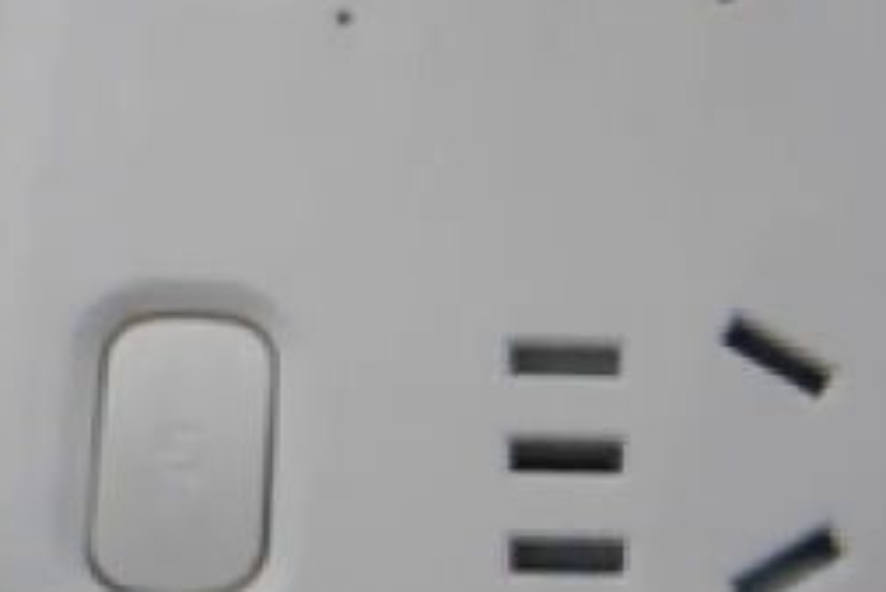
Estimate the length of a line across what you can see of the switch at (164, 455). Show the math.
True span ~ 1.0 cm
Opposite edges: (95, 451), (266, 463)
Apparent span = sqrt((266 - 95)**2 + (463 - 451)**2) = 171 px
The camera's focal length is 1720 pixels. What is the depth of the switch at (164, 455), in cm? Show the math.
Distance from the camera = focal length * true span / apparent span = 1720 * 1.0 / 171 = 10.1 cm
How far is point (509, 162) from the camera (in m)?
0.106
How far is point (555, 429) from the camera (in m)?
0.102
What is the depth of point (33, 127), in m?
0.106
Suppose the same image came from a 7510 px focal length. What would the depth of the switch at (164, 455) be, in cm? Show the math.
Distance from the camera = focal length * true span / apparent span = 7510 * 1.0 / 171 = 43.9 cm
